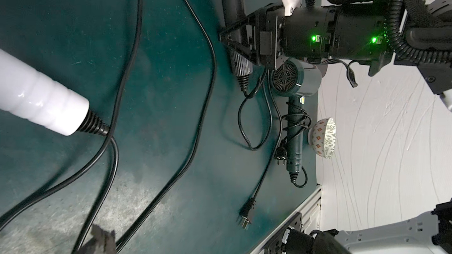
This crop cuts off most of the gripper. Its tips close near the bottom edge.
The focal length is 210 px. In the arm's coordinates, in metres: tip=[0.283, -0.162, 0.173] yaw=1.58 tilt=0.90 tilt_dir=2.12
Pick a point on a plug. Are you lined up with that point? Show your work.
Plug: pixel (246, 212)
Where the gripper would land if lowered vertically: (89, 176)
Offset right in the picture ~ 0.261 m
Offset up in the picture ~ -0.119 m
Picture right, in the arm's axes = (cos(yaw), sin(yaw)) = (cos(1.58), sin(1.58)) = (-0.009, 1.000)
Picture up, in the arm's axes = (-sin(yaw), cos(yaw)) = (-1.000, -0.009)
Move = offset right * picture right + offset up * picture up = 0.261 * (-0.009, 1.000) + (-0.119) * (-1.000, -0.009) = (0.117, 0.262) m
Target = tip + move = (0.283, -0.162) + (0.117, 0.262) = (0.400, 0.100) m
Distance to move = sqrt(0.117**2 + 0.262**2) = 0.287 m
Lined up (within 0.02 m)? 0.287 >= 0.02, so no
